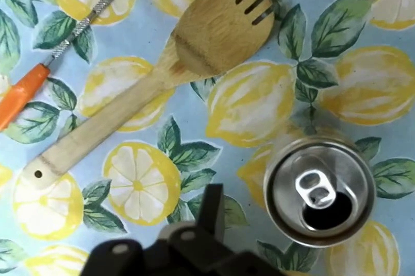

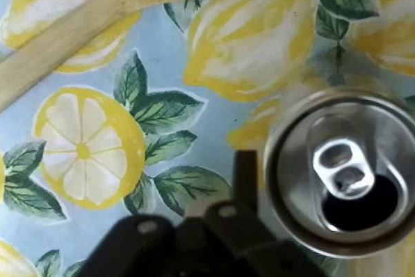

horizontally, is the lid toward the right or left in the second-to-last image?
right
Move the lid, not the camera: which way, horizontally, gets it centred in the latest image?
left
